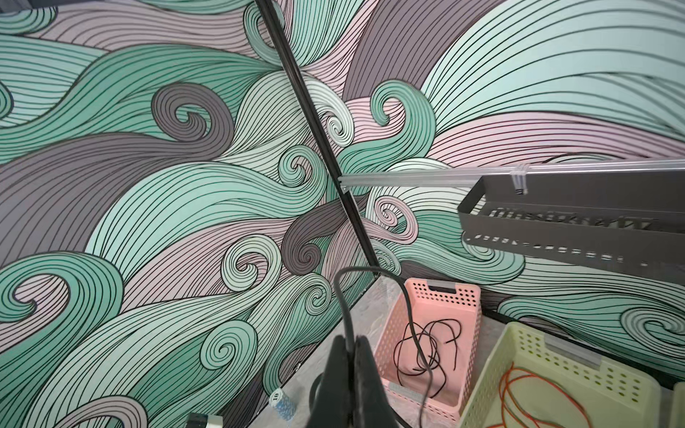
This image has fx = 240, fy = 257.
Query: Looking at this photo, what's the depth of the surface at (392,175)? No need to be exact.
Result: 649 millimeters
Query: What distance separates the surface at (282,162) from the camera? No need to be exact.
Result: 743 millimeters
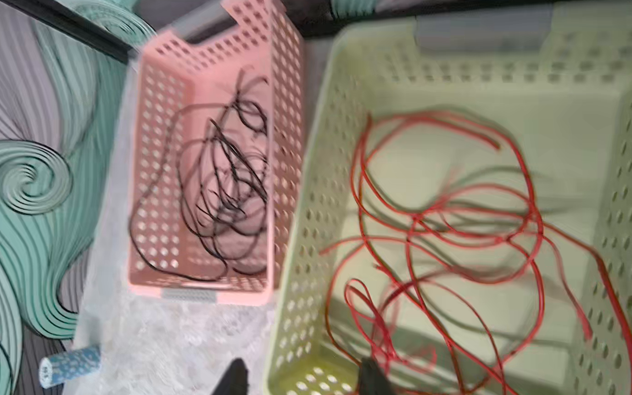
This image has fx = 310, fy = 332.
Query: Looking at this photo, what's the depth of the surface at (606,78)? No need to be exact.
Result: 220 millimeters
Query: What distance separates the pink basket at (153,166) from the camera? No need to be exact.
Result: 392 millimeters
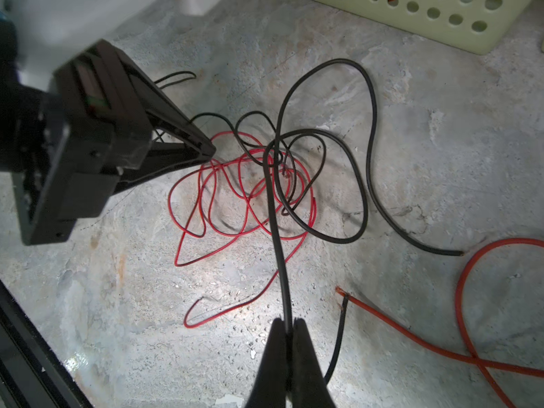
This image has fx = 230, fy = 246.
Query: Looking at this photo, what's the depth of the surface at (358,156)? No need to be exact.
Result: 169 millimeters
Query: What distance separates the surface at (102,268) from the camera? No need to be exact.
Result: 228 millimeters
